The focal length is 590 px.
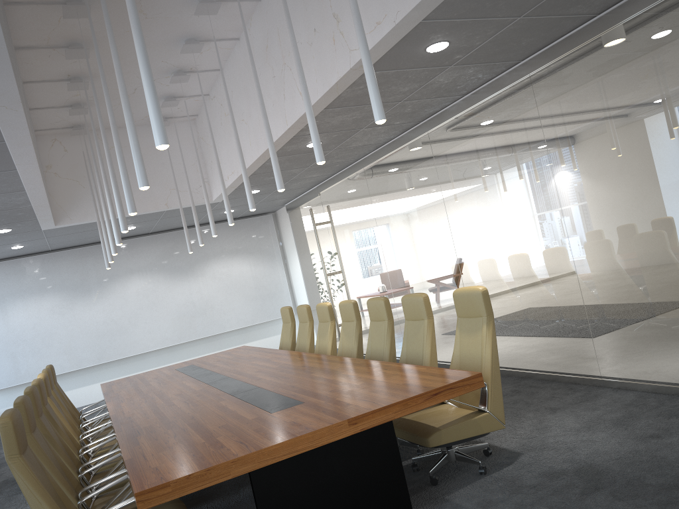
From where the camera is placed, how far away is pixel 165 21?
22.0ft

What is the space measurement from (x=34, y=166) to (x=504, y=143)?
5027mm

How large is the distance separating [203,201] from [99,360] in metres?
4.44

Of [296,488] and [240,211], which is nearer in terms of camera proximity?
[296,488]

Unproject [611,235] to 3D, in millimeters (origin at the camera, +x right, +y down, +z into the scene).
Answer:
(2613, -181, 5645)

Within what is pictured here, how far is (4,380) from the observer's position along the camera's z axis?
11548 millimetres

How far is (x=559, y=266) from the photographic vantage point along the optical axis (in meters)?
6.32

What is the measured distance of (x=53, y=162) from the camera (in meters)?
9.59

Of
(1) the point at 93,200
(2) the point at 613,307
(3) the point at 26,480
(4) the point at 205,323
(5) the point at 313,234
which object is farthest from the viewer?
(4) the point at 205,323

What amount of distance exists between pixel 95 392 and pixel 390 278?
699 cm

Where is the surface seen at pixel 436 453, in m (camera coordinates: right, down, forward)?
(0.80, 1.65, 4.86)

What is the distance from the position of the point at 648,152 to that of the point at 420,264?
4101 millimetres

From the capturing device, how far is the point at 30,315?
11.9 meters

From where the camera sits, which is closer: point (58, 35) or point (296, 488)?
point (296, 488)

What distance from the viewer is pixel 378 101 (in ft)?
11.8

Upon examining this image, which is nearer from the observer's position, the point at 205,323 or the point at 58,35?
the point at 58,35

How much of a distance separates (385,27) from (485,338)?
260 cm

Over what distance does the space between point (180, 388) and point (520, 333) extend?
13.2ft

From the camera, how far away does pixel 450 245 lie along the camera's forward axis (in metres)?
8.04

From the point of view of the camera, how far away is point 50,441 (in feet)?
16.0

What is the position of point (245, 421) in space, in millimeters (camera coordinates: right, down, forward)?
(-673, 1187, 4185)

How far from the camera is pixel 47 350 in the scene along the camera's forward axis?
1191cm

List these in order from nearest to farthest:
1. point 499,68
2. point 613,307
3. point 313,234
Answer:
point 613,307 < point 499,68 < point 313,234
